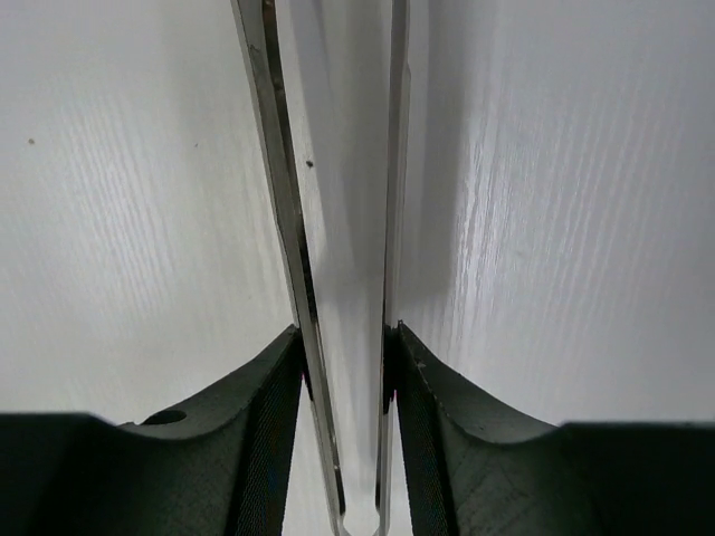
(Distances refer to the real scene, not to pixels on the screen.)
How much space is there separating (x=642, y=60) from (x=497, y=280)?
7.4 centimetres

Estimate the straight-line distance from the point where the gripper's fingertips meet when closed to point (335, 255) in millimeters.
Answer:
26

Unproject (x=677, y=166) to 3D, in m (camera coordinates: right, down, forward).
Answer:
(0.094, -0.031, 0.127)

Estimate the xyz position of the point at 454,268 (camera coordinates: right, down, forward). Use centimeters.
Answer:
(3.3, -0.1, 14.8)

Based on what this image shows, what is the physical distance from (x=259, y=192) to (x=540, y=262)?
0.095 meters

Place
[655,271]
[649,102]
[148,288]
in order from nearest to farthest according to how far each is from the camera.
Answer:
1. [649,102]
2. [655,271]
3. [148,288]

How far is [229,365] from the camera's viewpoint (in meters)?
0.176

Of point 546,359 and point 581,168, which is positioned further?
point 546,359

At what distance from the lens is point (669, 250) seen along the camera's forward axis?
0.138 meters

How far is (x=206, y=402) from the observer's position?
8.3 centimetres

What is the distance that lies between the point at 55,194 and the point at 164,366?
7.7 centimetres

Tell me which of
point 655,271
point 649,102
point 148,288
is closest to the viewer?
point 649,102

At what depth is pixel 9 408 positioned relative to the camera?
0.654 ft

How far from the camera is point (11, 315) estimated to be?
0.575ft

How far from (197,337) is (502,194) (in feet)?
0.407

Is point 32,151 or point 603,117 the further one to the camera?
point 32,151

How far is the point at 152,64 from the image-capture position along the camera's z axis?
128mm

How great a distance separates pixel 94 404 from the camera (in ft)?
0.635

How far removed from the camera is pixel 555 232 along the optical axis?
0.139 meters

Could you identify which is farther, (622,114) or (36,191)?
(36,191)

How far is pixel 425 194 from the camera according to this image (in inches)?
5.43

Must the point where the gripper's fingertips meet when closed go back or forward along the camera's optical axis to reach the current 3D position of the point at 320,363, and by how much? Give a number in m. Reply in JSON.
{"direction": "forward", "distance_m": 0.020}

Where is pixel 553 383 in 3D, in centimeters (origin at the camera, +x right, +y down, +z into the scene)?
(7.5, 4.3, 16.6)

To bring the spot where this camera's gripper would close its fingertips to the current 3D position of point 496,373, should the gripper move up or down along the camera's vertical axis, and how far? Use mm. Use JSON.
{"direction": "down", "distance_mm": 19}

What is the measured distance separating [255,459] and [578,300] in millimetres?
120

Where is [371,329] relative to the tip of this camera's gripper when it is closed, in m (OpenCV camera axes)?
(0.009, 0.001, 0.012)
